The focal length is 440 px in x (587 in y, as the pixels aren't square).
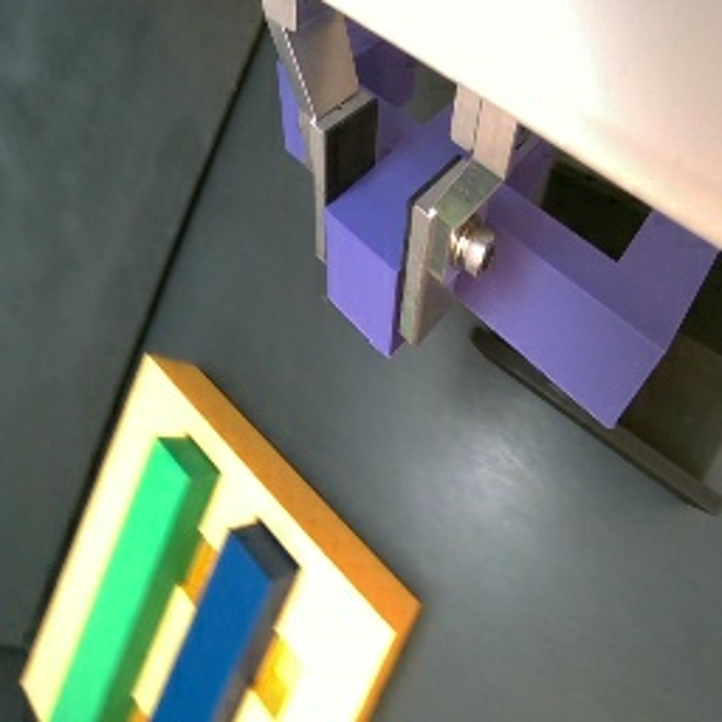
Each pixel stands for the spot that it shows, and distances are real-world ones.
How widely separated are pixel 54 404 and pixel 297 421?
234 mm

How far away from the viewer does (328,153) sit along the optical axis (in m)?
0.136

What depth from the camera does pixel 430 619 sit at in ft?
0.911

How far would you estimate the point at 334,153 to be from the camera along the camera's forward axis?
0.137 m

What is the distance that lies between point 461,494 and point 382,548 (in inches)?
2.36

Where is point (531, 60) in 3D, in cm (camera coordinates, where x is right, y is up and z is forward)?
(2.7, 3.5, 6.6)

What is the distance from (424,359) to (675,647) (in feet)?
0.581

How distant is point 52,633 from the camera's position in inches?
13.55

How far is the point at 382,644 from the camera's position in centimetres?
23.5

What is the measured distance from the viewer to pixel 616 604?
0.778ft

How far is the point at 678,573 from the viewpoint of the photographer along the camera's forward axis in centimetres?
22.7

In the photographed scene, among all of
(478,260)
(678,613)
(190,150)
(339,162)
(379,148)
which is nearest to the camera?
(478,260)

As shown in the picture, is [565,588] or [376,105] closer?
[376,105]

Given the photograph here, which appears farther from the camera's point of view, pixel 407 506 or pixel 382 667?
pixel 407 506

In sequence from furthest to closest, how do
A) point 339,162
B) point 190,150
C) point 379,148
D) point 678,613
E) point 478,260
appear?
point 190,150 > point 678,613 > point 379,148 > point 339,162 > point 478,260

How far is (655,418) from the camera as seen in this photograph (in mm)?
232

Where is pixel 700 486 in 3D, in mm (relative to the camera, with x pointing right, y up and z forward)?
(151, -40, 189)

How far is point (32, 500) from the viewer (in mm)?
405

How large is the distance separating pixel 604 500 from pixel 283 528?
185mm

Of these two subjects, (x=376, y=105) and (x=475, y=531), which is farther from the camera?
(x=475, y=531)

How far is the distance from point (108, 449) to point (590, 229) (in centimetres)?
41.8

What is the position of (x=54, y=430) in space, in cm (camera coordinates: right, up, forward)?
(-27.0, -4.5, 39.7)

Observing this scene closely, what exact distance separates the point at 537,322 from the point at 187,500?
220 millimetres
